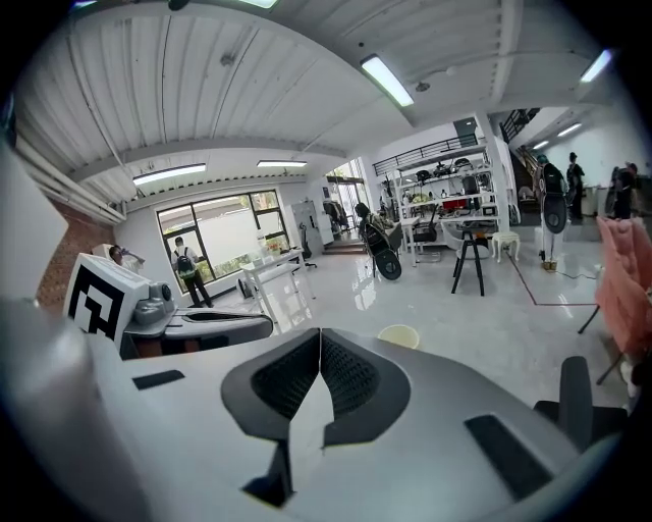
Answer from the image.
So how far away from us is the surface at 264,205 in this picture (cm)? Maybe 469.4 cm.
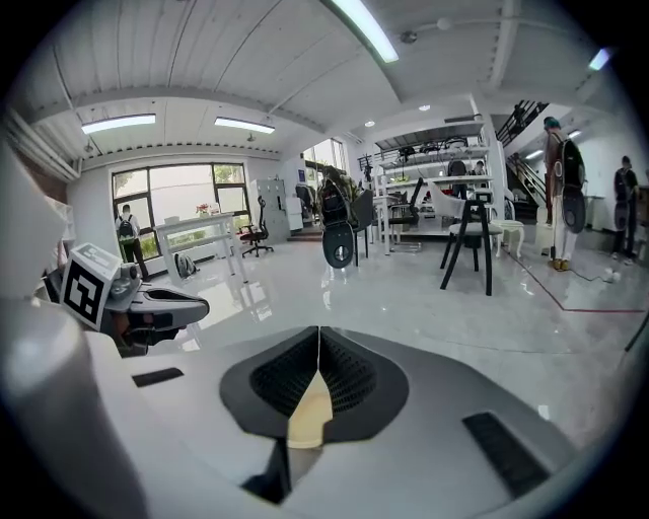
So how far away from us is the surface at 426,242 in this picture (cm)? Maybe 230.2 cm.
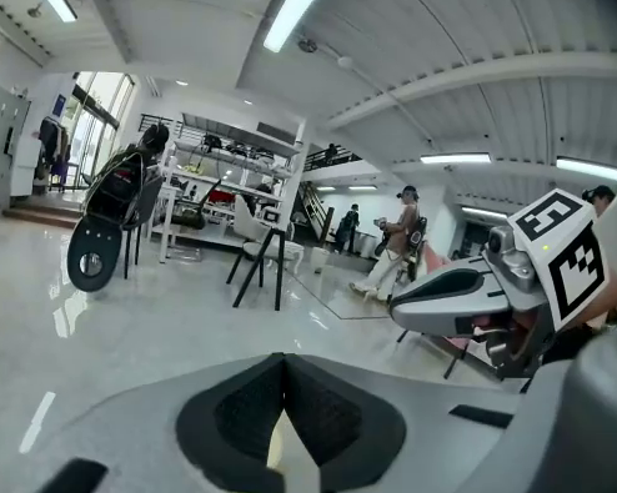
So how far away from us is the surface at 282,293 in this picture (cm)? Maybe 182.7 cm.
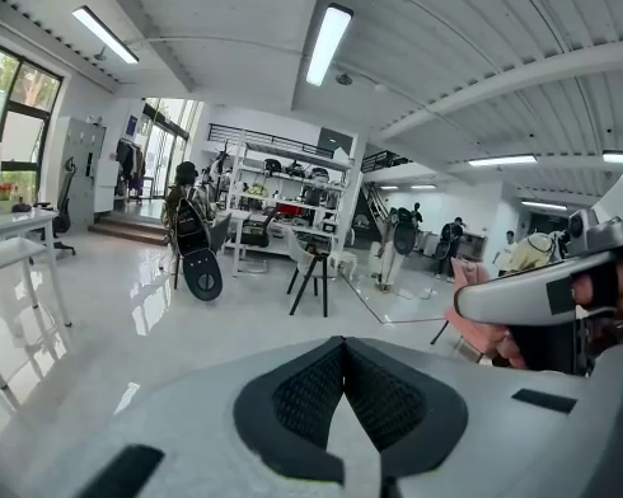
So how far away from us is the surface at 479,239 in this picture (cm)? Maybe 382.7 cm.
